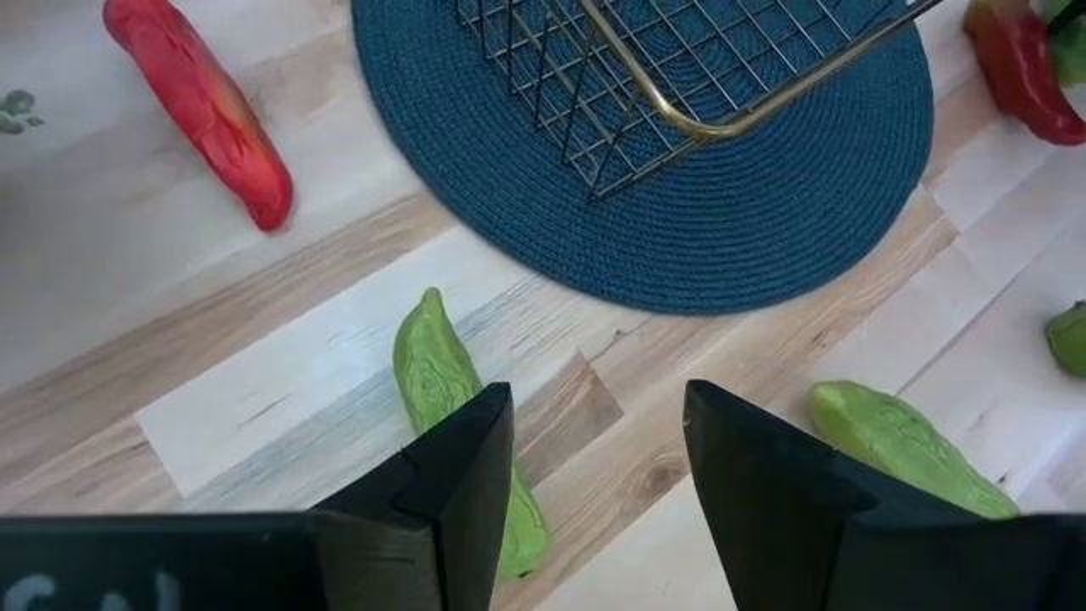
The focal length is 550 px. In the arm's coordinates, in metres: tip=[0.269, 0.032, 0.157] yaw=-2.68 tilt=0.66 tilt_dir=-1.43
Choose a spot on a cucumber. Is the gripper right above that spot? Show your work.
Cucumber: pixel (438, 382)
Spot straight below the gripper: (489, 441)
Gap right in the image ≈ -0.027 m
Gap up in the image ≈ 0.022 m
Image right, in the arm's axes = (cos(yaw), sin(yaw)) = (cos(-2.68), sin(-2.68)) = (-0.895, -0.445)
Image up, in the arm's axes = (-sin(yaw), cos(yaw)) = (0.445, -0.895)
Move = gap right × image right + gap up × image up = -0.027 × (-0.895, -0.445) + 0.022 × (0.445, -0.895) = (0.034, -0.008) m
New position = tip + move = (0.269, 0.032) + (0.034, -0.008) = (0.303, 0.024) m
Length of the move = √(0.034² + (-0.008)²) = 0.035 m
Lined up (within 0.02 m)? 0.035 ≥ 0.02, so no
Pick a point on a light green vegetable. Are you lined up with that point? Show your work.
Light green vegetable: pixel (869, 423)
Spot straight below the gripper: (489, 441)
Gap right in the image ≈ 0.184 m
Gap up in the image ≈ 0.008 m
Image right, in the arm's axes = (cos(yaw), sin(yaw)) = (cos(-2.68), sin(-2.68)) = (-0.895, -0.445)
Image up, in the arm's axes = (-sin(yaw), cos(yaw)) = (0.445, -0.895)
Move = gap right × image right + gap up × image up = 0.184 × (-0.895, -0.445) + 0.008 × (0.445, -0.895) = (-0.161, -0.089) m
New position = tip + move = (0.269, 0.032) + (-0.161, -0.089) = (0.108, -0.057) m
Length of the move = √((-0.161)² + (-0.089)²) = 0.184 m
Lined up (within 0.02 m)? 0.184 ≥ 0.02, so no
